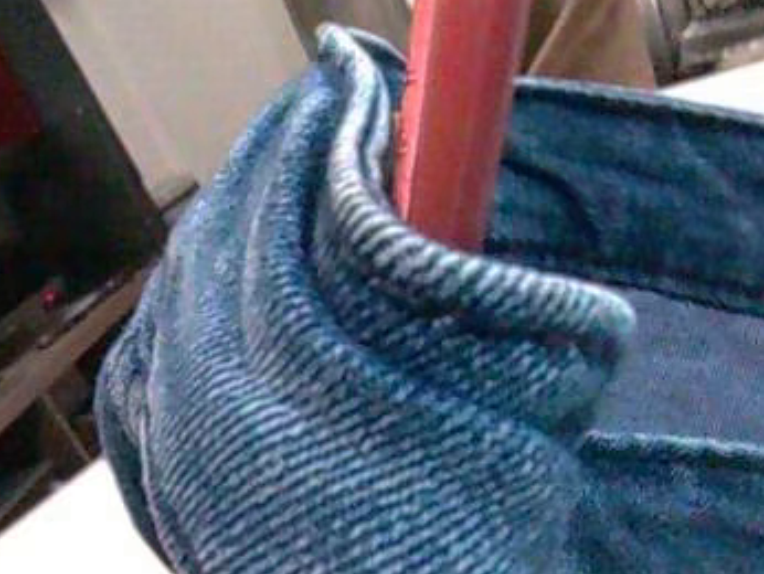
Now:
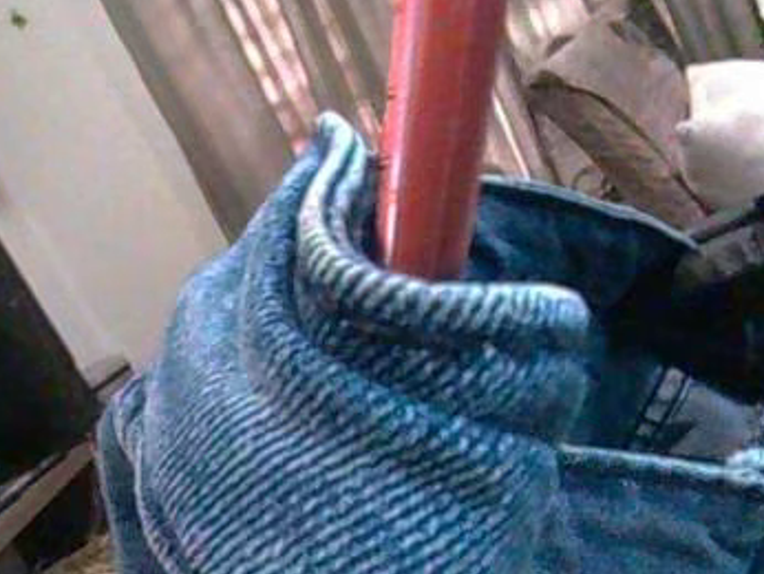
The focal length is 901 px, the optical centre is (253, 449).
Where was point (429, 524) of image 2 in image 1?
moved
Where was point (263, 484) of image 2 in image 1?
moved
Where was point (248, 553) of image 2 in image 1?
moved
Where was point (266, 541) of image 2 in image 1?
moved
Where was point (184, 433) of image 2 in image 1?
moved
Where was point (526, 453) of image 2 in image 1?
on the gripper
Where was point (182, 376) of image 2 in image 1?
moved
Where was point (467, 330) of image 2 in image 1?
on the gripper
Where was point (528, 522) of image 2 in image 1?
on the gripper
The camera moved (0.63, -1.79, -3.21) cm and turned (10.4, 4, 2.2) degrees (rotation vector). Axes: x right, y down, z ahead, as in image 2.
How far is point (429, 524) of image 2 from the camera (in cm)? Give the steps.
In image 1: it moved, so can't triangulate
Depth by eye: about 5.8 cm
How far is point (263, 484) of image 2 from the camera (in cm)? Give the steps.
In image 1: it moved, so can't triangulate
Depth by eye: about 6.1 cm
